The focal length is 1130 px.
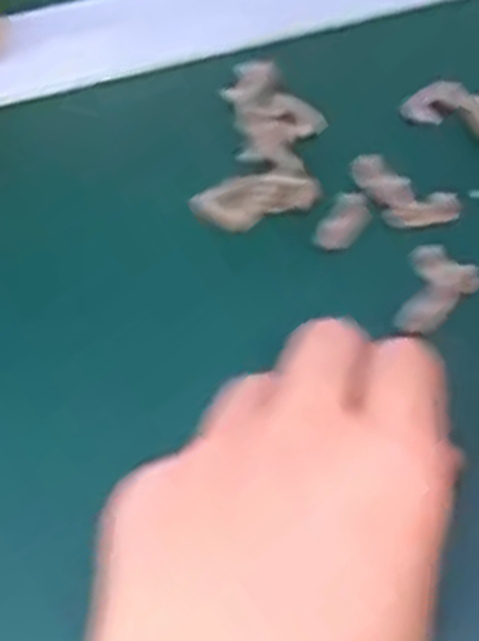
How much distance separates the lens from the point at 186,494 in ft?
0.806

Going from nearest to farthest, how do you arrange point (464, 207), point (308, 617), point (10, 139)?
point (308, 617) → point (464, 207) → point (10, 139)

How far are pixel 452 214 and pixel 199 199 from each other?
0.262 ft

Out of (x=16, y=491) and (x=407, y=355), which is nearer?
(x=407, y=355)

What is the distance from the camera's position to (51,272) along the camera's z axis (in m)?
0.371

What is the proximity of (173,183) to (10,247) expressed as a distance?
0.056m

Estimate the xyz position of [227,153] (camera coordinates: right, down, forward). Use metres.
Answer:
(-0.004, -0.055, 0.371)

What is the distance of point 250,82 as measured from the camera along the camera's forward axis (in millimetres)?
385

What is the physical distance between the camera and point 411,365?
27.4cm

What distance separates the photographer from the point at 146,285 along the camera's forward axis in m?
0.371

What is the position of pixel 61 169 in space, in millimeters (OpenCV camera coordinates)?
(-58, -50, 378)

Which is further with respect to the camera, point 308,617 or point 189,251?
point 189,251

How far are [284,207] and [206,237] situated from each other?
28mm

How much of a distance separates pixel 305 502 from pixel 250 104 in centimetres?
18.1

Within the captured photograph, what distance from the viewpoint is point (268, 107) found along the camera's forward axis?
1.240ft

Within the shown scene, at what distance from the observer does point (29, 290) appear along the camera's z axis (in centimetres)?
37.2

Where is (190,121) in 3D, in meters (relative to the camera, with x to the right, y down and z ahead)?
(-0.016, -0.067, 0.382)

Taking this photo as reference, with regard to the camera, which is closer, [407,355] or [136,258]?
[407,355]

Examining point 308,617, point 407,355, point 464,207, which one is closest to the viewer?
point 308,617

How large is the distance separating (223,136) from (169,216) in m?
0.033

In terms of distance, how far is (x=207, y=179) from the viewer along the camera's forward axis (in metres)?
0.369

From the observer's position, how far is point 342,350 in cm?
27.4
